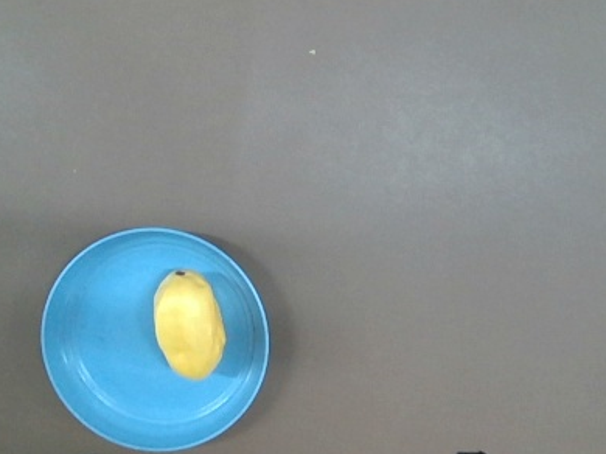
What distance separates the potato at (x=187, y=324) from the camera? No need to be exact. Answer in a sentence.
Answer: Its depth is about 48 cm.
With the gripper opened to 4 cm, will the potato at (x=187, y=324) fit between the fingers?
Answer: No
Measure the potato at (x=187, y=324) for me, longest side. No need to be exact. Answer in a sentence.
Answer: I'd guess 9 cm.
